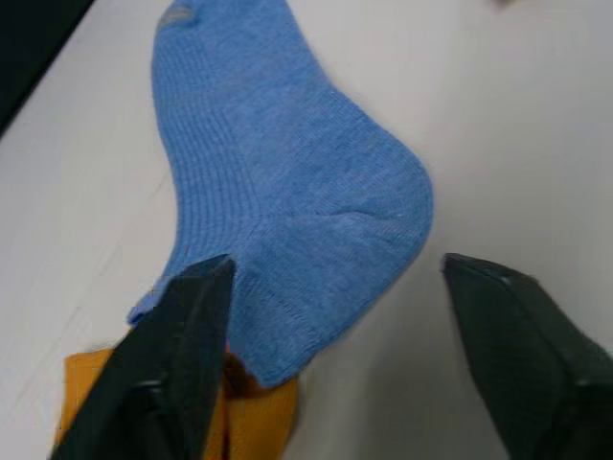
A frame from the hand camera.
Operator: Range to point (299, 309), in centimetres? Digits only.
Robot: 10.3
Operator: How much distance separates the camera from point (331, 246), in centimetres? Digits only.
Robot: 10.6
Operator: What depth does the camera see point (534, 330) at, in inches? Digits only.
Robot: 2.5
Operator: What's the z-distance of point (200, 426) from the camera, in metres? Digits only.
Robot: 0.070
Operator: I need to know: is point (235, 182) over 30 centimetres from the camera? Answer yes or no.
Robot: no
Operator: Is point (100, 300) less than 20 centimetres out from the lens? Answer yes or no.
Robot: yes
